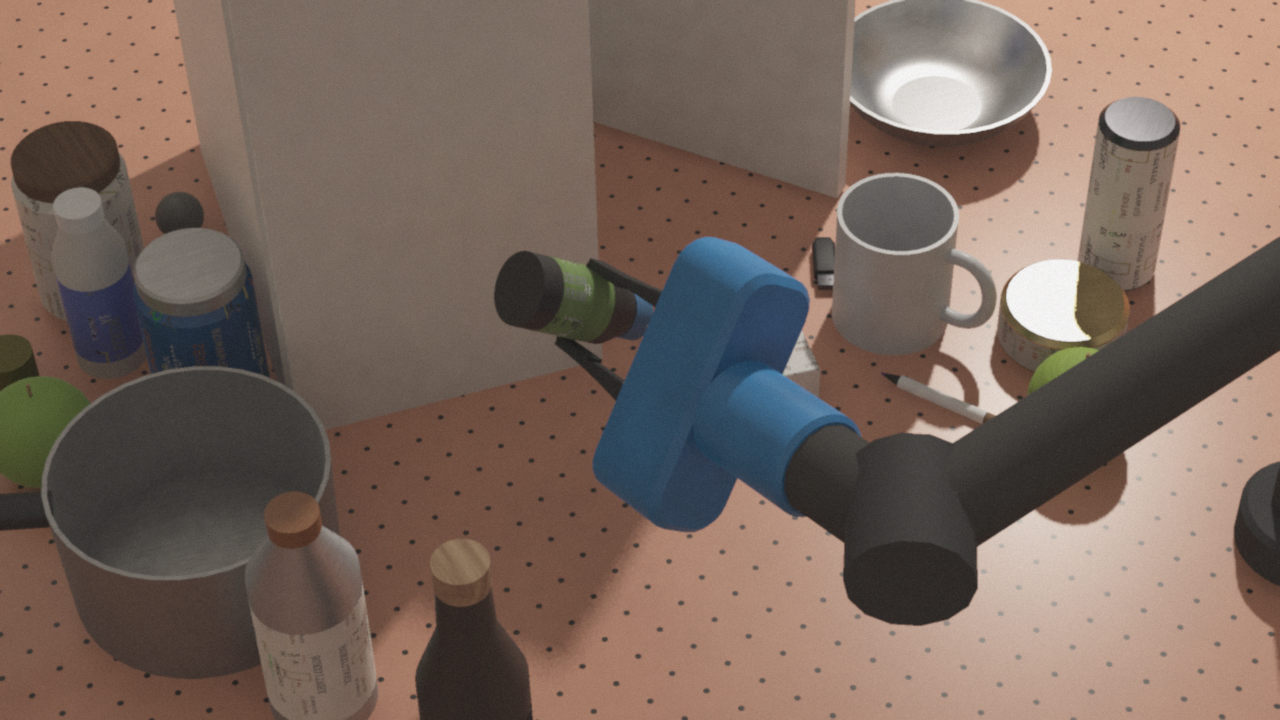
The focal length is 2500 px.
Q: What is the distance between the camera and pixel x=274, y=649? A rough figure will do. Tell me briefly.
A: Somewhere near 1.4 m.
Q: Find the depth of pixel x=357, y=622. A rough figure will do. Tell me briefly.
A: Maybe 1.4 m.
Q: What distance is there between the ball at x=178, y=212 and the bowl at x=945, y=70? A rough figure will do. Tell me briefly.
A: It comes to 0.6 m.
Q: 0.8 m: is pixel x=902, y=46 farther than that from the camera? Answer yes or no.
A: yes
Q: For this image, determine the depth of the jar at x=198, y=303. A rough figure will do. Tell me briefly.
A: The jar at x=198, y=303 sits about 1.5 m away.
Q: Can you see whether the bowl at x=945, y=70 or the bottle at x=310, y=617 is farther from the camera? Tell me briefly.
A: The bowl, by depth.
Q: Measure the straight-line distance from pixel x=357, y=622 to pixel x=902, y=46. A rough figure will do. Tell me briefly.
A: I get 0.7 m.
